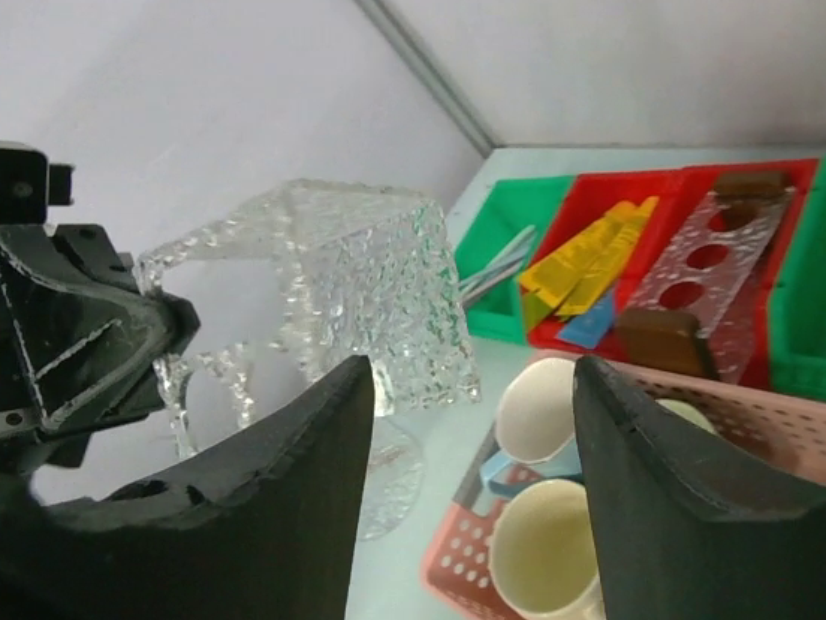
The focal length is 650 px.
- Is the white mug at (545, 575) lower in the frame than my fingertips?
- Yep.
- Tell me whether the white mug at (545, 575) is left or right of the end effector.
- For the white mug at (545, 575), it's right.
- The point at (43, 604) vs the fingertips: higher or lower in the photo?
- The point at (43, 604) is lower in the photo.
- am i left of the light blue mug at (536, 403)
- yep
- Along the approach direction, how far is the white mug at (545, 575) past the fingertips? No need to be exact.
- Approx. 5 cm.
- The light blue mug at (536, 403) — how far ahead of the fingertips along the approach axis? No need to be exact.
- 16 cm forward.
